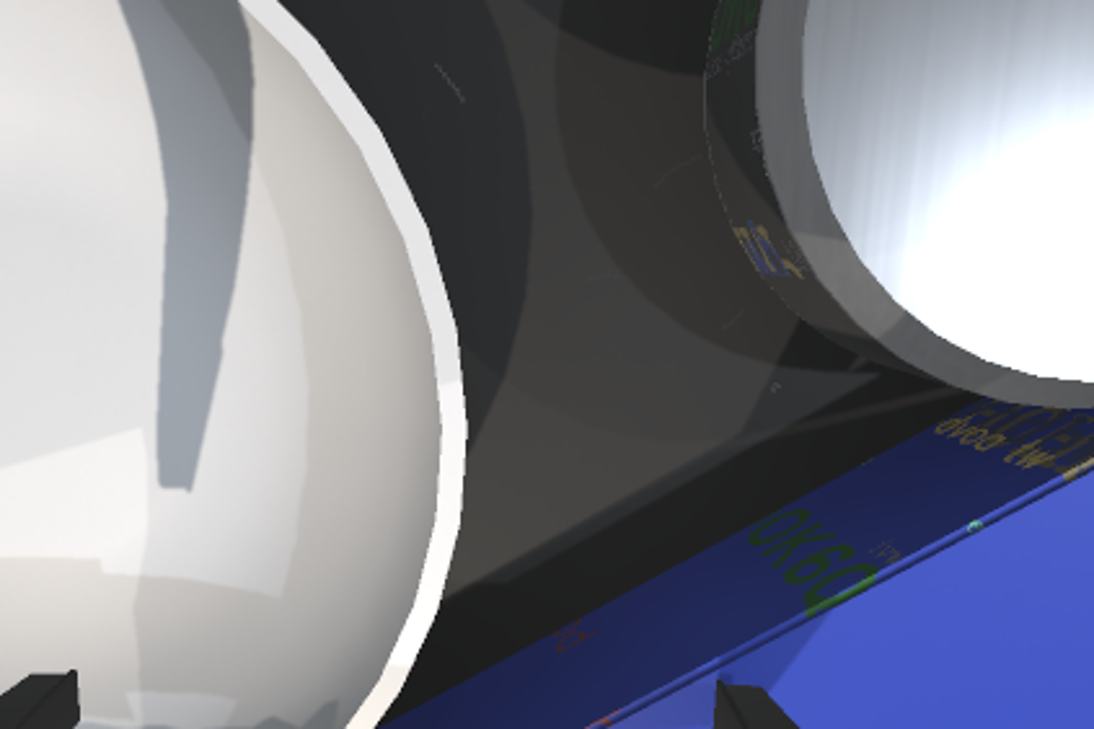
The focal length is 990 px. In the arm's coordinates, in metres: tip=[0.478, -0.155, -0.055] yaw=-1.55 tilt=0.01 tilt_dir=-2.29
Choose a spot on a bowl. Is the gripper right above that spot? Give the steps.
Bowl: pixel (14, 368)
Going straight down, the gripper lands at: (413, 597)
Error right in the picture: about -0.060 m
Error up in the picture: about 0.037 m
Picture right, in the arm's axes = (cos(yaw), sin(yaw)) = (cos(-1.55), sin(-1.55)) = (0.021, -1.000)
Picture up, in the arm's axes = (-sin(yaw), cos(yaw)) = (1.000, 0.021)
Move = error right * picture right + error up * picture up = -0.060 * (0.021, -1.000) + 0.037 * (1.000, 0.021) = (0.036, 0.061) m
New position = tip + move = (0.478, -0.155) + (0.036, 0.061) = (0.514, -0.094) m
Length of the move = sqrt(0.036^2 + 0.061^2) = 0.071 m
Lined up (within 0.02 m)? 0.071 >= 0.02, so no
